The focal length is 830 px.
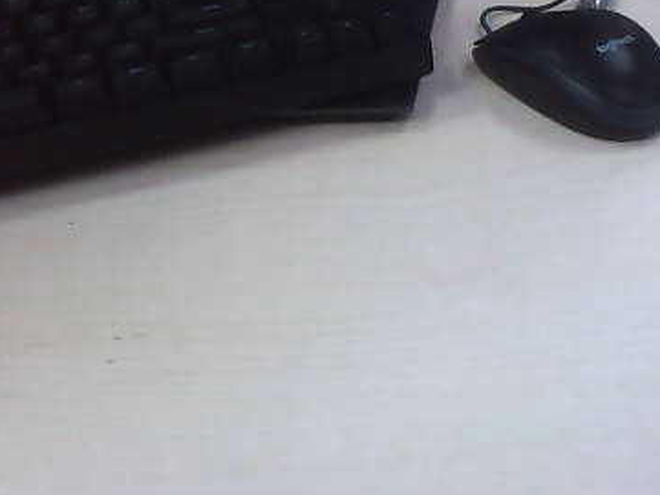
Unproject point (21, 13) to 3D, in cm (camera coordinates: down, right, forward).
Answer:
(-10.7, -14.0, 39.8)

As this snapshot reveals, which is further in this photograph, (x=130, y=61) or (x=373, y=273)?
(x=130, y=61)

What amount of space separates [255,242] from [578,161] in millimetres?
141

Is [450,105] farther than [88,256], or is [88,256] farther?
[450,105]

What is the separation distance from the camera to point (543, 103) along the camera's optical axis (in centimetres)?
36.9

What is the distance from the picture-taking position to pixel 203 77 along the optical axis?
358 millimetres

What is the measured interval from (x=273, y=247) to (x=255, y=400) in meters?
0.076

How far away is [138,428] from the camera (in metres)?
0.267

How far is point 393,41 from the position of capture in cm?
36.9

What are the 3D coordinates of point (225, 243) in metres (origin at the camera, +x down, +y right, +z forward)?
(-0.001, -0.041, 0.332)

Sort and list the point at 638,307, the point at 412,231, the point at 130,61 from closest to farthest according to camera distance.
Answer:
the point at 638,307 < the point at 412,231 < the point at 130,61

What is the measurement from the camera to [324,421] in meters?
0.259

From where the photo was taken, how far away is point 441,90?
0.405 metres

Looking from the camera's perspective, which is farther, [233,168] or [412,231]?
[233,168]

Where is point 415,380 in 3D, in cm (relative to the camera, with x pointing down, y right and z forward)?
(4.3, 2.8, 26.7)

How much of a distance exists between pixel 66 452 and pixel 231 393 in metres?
0.051

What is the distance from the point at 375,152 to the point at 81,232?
0.417ft

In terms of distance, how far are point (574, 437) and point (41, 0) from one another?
12.33 inches

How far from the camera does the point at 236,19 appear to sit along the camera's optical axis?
0.381 metres

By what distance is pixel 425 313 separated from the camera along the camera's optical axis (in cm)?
28.9

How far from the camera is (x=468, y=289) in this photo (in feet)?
0.970

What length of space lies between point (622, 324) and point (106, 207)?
214 mm

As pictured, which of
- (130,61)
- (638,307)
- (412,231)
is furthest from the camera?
(130,61)
